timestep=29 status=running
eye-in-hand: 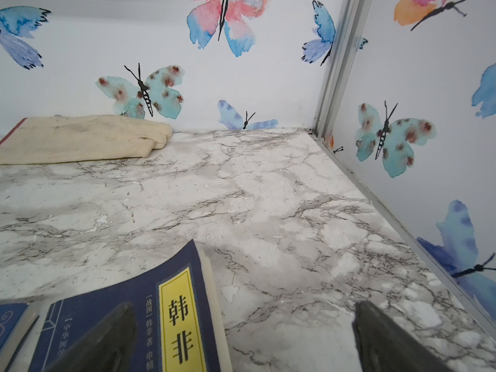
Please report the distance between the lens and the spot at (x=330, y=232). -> 26.9 centimeters
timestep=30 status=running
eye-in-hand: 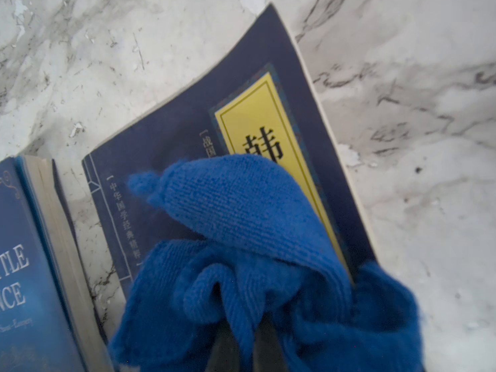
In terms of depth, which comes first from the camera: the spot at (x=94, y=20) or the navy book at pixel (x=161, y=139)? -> the navy book at pixel (x=161, y=139)
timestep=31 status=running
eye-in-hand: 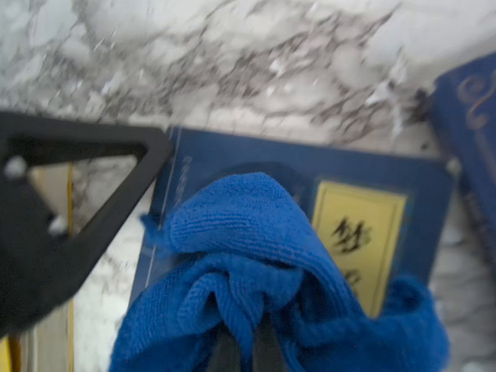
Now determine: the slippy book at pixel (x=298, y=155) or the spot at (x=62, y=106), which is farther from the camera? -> the spot at (x=62, y=106)
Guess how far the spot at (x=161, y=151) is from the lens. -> 11.3 centimeters
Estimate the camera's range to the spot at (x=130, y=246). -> 13.3 centimeters
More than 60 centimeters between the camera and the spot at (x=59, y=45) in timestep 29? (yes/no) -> no
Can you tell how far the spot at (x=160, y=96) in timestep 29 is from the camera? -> 42.0 centimeters
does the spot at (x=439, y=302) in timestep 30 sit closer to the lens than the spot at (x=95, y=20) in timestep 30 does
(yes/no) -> yes
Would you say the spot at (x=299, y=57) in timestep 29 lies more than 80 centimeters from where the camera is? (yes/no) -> no
